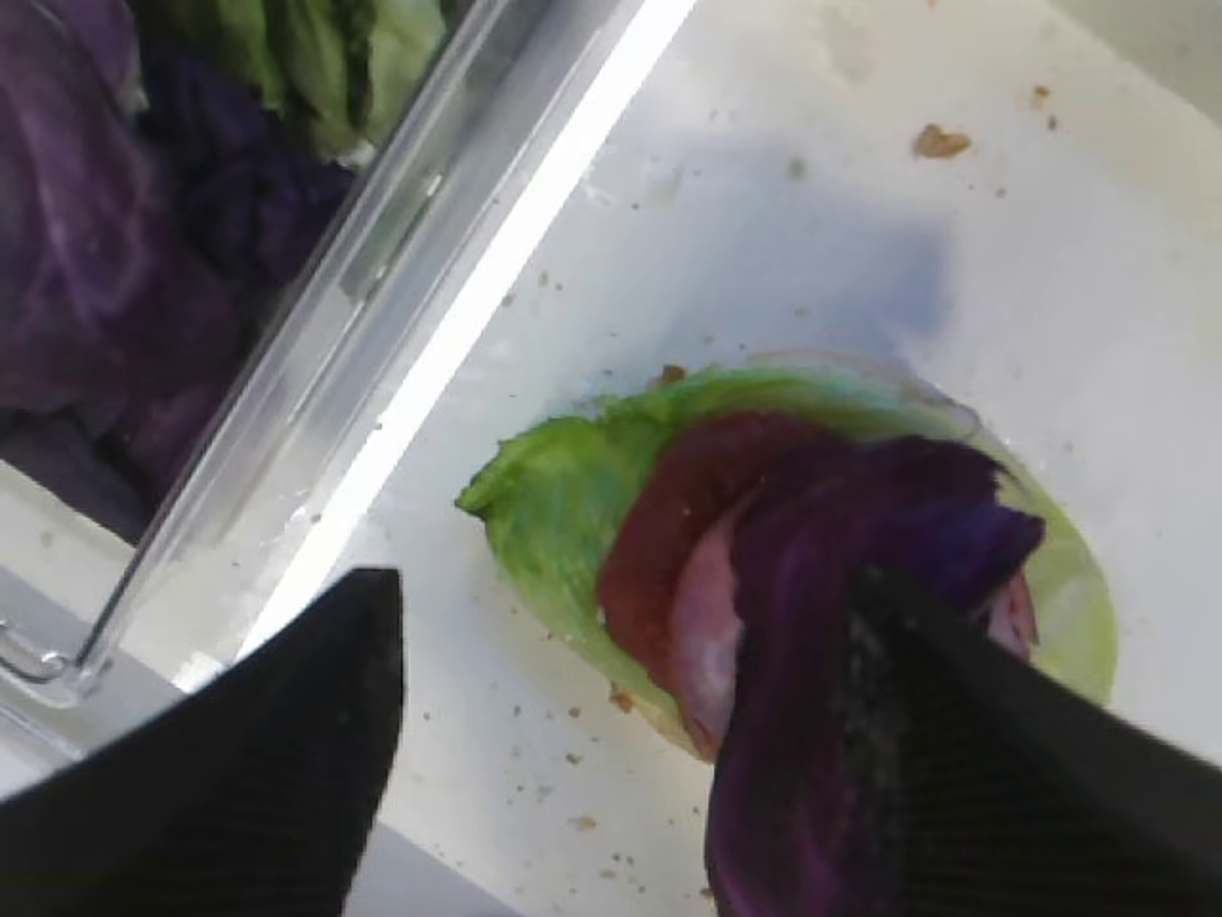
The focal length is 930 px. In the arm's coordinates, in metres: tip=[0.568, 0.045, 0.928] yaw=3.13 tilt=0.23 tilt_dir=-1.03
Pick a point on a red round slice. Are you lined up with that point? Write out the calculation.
Red round slice: at (718, 457)
Where the gripper would land: (652, 509)
Error right in the picture ≈ 0.013 m
Error up in the picture ≈ 0.010 m
Picture right, in the arm's axes = (cos(yaw), sin(yaw)) = (cos(3.13), sin(3.13)) = (-1.000, 0.012)
Picture up, in the arm's axes = (-sin(yaw), cos(yaw)) = (-0.012, -1.000)
Move = error right × picture right + error up × picture up = 0.013 × (-1.000, 0.012) + 0.010 × (-0.012, -1.000) = (-0.013, -0.010) m
Goal = tip + move = (0.568, 0.045) + (-0.013, -0.010) = (0.555, 0.035) m
Length of the move = √((-0.013)² + (-0.010)²) = 0.016 m
Lined up (within 0.02 m)? 0.016 < 0.02, so yes
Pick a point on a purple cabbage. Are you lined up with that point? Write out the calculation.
Purple cabbage: at (795, 845)
Where the gripper would land: (652, 509)
Error right in the picture ≈ 0.024 m
Error up in the picture ≈ -0.041 m
Picture right, in the arm's axes = (cos(yaw), sin(yaw)) = (cos(3.13), sin(3.13)) = (-1.000, 0.012)
Picture up, in the arm's axes = (-sin(yaw), cos(yaw)) = (-0.012, -1.000)
Move = error right × picture right + error up × picture up = 0.024 × (-1.000, 0.012) + (-0.041) × (-0.012, -1.000) = (-0.024, 0.041) m
Goal = tip + move = (0.568, 0.045) + (-0.024, 0.041) = (0.544, 0.086) m
Length of the move = √((-0.024)² + 0.041²) = 0.048 m
Lined up (within 0.02 m)? 0.048 ≥ 0.02, so no
